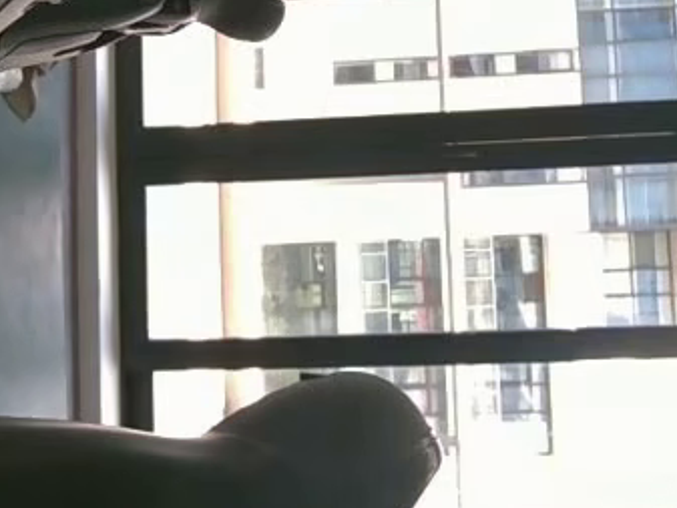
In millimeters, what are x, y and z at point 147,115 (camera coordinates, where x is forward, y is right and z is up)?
(2172, -482, 352)

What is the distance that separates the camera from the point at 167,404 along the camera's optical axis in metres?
2.235

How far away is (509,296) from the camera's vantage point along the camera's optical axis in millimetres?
2103

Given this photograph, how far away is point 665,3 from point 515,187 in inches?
22.35

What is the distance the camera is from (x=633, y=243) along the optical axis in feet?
6.678

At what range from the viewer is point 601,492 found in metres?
2.050

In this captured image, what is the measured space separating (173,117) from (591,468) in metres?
1.329

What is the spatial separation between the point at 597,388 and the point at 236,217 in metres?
0.991

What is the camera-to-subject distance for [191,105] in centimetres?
220.3

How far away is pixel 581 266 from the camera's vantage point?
2065 millimetres

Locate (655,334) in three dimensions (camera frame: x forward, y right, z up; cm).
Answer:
(200.1, 73.3, -18.3)

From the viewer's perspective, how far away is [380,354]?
2.163 meters

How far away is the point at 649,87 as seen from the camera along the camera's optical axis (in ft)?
6.628

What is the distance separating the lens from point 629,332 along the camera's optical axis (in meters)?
2.018

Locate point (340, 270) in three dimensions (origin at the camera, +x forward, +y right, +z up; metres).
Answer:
(2.201, 0.005, -0.037)

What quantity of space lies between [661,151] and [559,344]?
51.1 centimetres
